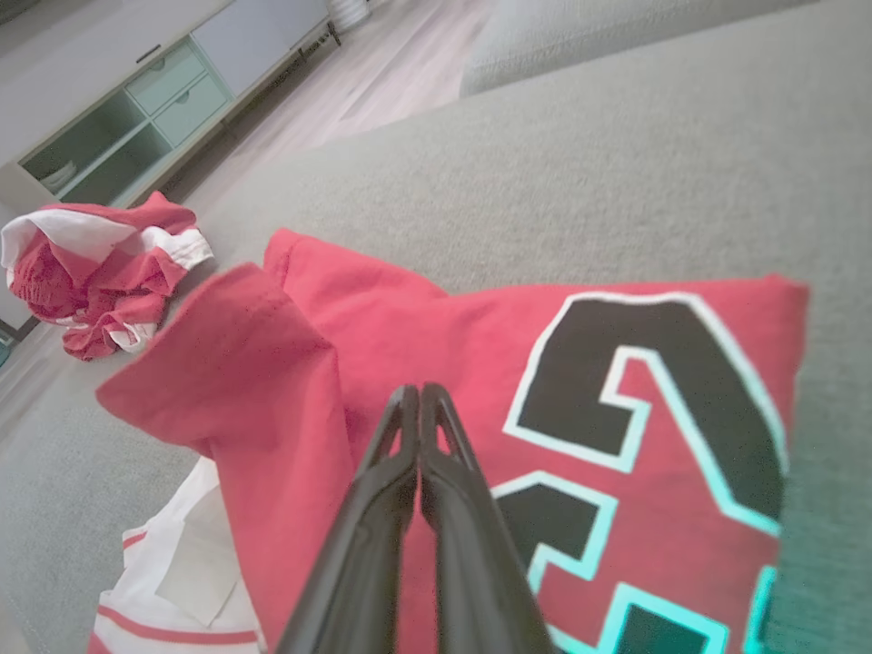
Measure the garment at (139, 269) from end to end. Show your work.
True size ≈ 15.0 cm
Edges: (13, 292), (210, 257)
Apparent size = √((210 - 13)² + (292 - 257)²) = 200 px
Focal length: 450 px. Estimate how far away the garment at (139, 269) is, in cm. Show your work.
Distance from the camera = focal length · true size / apparent size = 450 · 15.0 / 200 = 33.8 cm
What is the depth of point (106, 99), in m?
1.759
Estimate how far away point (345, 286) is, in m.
0.169
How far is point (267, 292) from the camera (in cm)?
12.6
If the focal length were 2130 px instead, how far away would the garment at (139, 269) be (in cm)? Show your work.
Distance from the camera = focal length · true size / apparent size = 2130 · 15.0 / 200 = 159.8 cm
